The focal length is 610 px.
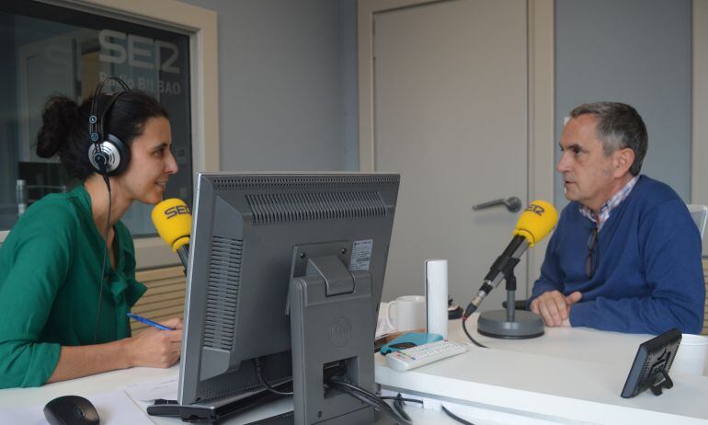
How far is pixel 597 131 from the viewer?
190 centimetres

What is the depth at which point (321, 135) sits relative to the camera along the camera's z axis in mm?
3666

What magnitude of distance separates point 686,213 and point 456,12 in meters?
2.01

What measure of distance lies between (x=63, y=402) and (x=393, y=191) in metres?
0.66

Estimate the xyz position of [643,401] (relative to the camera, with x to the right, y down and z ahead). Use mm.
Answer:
(452, 296, 961)

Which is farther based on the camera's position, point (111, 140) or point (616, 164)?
point (616, 164)

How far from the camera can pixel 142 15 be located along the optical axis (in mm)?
2617

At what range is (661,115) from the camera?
294 cm

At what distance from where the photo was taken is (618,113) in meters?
1.89

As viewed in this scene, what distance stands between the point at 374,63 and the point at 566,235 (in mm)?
1996

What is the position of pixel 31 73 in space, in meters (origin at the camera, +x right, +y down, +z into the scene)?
(-1.25, -0.54, 2.38)

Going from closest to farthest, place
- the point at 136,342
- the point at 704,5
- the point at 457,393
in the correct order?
the point at 457,393 < the point at 136,342 < the point at 704,5

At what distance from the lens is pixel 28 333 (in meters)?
1.22

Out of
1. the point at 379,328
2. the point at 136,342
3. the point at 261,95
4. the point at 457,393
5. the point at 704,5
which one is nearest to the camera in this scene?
the point at 457,393

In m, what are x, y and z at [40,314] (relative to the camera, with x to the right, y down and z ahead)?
(-0.63, 0.21, 1.24)

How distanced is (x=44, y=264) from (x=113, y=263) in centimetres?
38

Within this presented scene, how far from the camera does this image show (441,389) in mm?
1081

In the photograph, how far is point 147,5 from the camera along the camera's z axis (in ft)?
8.63

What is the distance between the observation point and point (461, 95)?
3.40 m

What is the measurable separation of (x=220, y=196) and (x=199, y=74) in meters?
2.19

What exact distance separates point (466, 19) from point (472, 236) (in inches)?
46.8

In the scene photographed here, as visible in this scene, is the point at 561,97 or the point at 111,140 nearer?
the point at 111,140

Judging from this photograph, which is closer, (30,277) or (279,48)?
(30,277)
